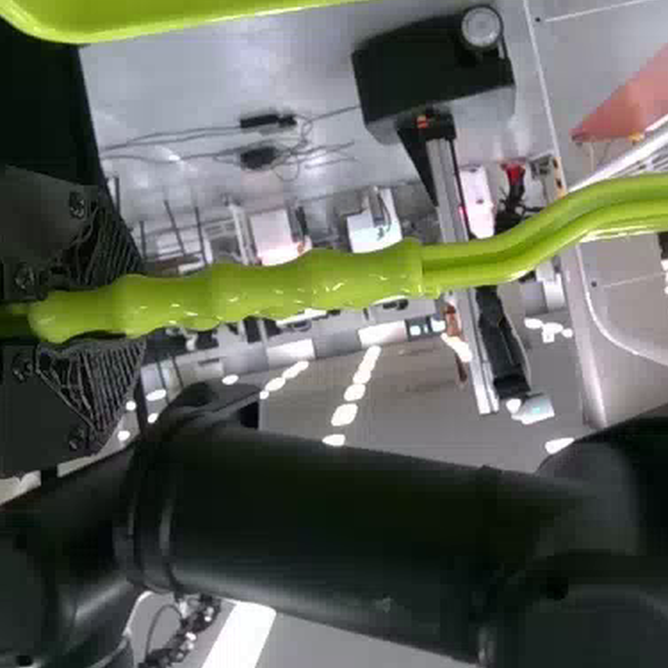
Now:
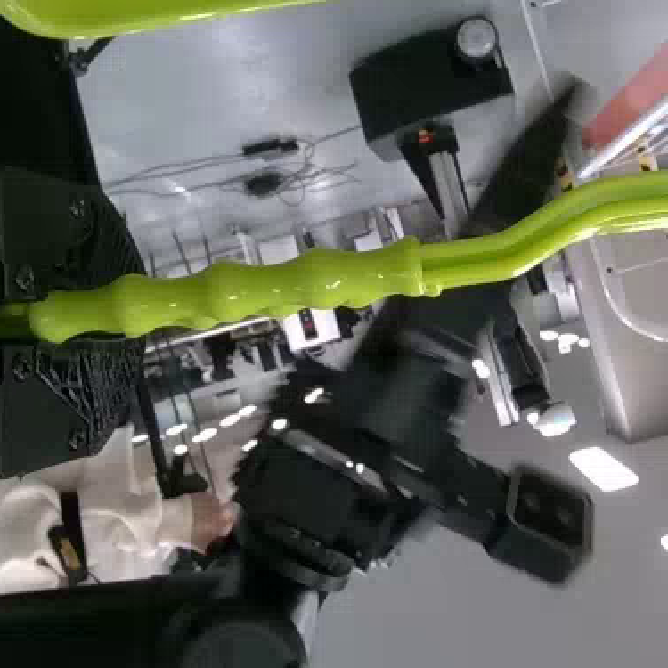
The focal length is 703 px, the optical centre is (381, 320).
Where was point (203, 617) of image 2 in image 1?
moved
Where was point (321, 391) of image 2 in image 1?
moved
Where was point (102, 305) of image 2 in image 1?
moved
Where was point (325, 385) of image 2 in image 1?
moved
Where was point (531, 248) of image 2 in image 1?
moved
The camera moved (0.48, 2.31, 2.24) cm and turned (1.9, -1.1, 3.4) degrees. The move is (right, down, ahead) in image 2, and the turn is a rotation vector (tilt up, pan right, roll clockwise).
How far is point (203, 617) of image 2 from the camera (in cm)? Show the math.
Match in image 1: it moved, so can't triangulate
Depth by eye ≈ 34.8 cm
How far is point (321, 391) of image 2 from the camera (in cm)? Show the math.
Match in image 1: it moved, so can't triangulate
Depth by eye ≈ 33.5 cm
